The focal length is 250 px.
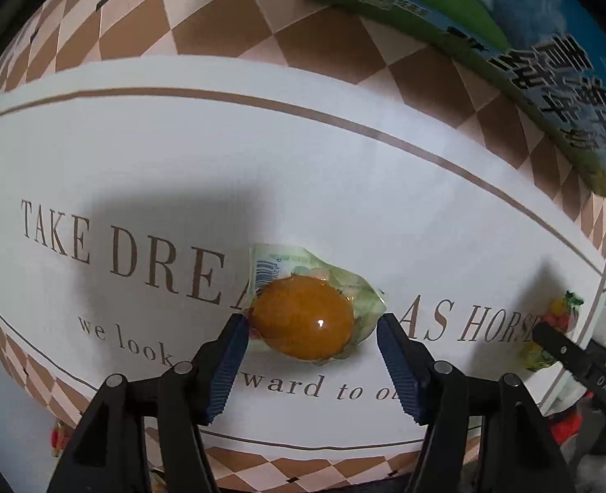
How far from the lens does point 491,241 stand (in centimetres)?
11.6

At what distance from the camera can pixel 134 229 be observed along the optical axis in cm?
10.1

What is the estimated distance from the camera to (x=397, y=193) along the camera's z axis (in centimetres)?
10.5

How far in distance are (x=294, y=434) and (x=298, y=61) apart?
21.6 centimetres

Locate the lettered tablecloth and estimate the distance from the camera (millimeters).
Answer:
[186, 168], 96 millimeters

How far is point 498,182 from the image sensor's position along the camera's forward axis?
10.8cm

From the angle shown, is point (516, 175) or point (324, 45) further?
point (516, 175)

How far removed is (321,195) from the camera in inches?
4.09

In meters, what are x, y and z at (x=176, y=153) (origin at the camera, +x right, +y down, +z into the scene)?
(-0.054, -0.040, 0.094)

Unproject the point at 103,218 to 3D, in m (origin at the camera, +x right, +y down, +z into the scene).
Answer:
(-0.100, -0.015, 0.097)

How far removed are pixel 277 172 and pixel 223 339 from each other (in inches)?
2.74

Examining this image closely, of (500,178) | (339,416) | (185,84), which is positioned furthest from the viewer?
(339,416)

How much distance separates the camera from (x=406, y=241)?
0.11 m

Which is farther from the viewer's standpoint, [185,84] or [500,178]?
[500,178]

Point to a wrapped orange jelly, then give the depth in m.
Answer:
[303, 324], 0.102 m

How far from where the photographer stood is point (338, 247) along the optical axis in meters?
0.11

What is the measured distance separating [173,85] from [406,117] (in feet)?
0.35

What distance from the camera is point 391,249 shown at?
0.369ft

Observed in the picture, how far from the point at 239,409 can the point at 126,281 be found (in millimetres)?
101
